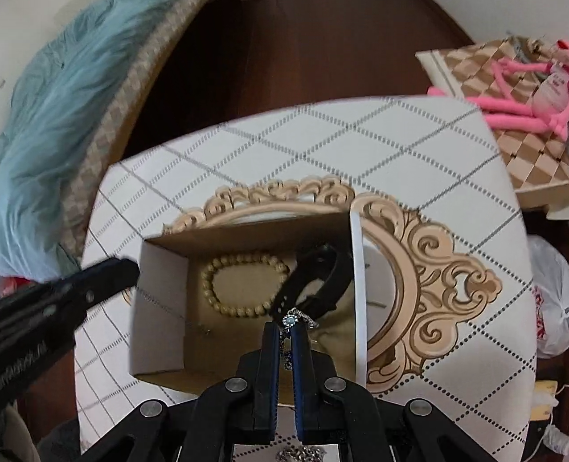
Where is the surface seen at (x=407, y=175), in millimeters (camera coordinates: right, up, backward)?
(115, 54, -237)

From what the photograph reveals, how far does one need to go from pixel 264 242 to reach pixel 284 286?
1.57 inches

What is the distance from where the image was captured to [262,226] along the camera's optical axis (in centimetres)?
19.3

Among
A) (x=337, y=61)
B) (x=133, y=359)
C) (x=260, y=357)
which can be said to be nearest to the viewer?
(x=260, y=357)

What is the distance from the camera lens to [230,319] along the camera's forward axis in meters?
0.24

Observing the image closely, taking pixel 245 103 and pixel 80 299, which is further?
pixel 245 103

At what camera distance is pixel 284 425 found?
0.19 metres

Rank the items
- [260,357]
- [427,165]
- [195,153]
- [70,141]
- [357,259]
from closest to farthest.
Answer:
1. [260,357]
2. [357,259]
3. [427,165]
4. [195,153]
5. [70,141]

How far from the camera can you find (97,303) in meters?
0.12

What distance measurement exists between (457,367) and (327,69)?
109.0 cm

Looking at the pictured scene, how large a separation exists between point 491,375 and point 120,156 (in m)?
0.80

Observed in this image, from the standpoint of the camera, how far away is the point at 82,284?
112mm

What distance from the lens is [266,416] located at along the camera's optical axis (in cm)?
6.4

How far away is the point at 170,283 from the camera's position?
0.797 feet

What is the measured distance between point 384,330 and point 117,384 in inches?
12.47

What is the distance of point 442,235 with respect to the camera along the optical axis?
20.9 centimetres

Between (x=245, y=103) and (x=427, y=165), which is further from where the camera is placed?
(x=245, y=103)

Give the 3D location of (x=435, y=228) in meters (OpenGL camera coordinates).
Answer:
(0.130, 0.005, -0.213)

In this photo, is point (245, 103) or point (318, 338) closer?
point (318, 338)

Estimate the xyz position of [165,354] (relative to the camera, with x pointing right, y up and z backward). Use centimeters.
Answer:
(-11.0, -11.2, -21.8)

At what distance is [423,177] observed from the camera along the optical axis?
0.23 metres

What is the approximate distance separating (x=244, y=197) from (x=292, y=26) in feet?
4.50

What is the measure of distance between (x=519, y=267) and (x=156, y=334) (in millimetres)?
330
